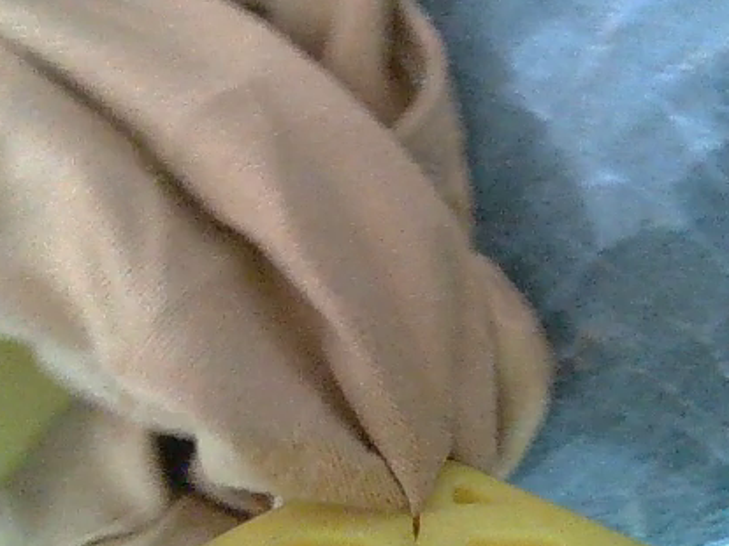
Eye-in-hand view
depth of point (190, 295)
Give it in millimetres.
Around 78 millimetres.

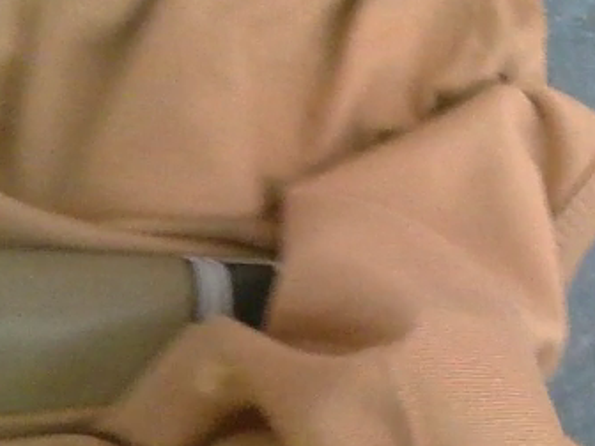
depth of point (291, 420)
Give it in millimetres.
Around 94 millimetres.

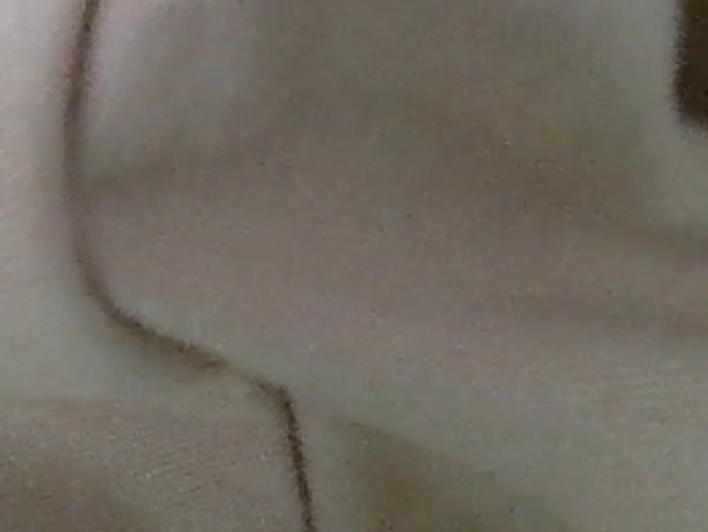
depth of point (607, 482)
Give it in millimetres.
Around 69 millimetres.

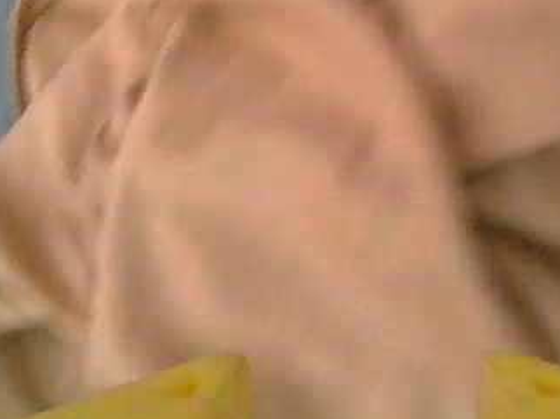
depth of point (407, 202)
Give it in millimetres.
Around 152 millimetres.

